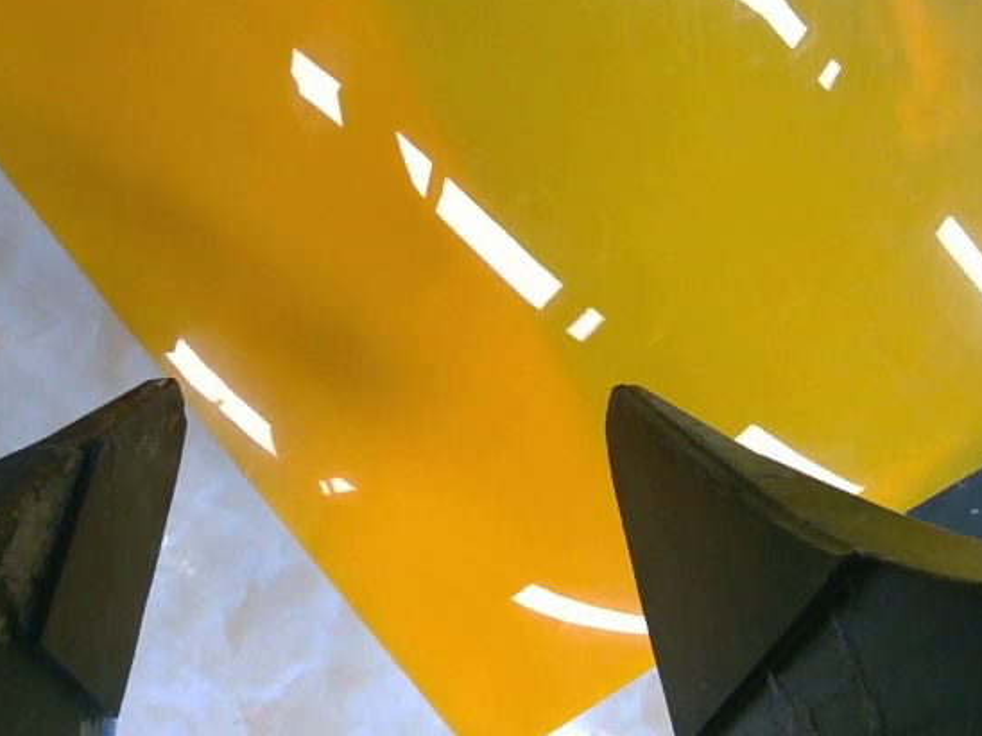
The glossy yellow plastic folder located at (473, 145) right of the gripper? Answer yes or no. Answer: yes
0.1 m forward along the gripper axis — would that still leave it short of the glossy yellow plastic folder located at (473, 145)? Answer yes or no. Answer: no
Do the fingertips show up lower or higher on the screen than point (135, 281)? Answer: lower
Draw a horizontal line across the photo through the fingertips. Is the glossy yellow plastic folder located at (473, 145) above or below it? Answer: above
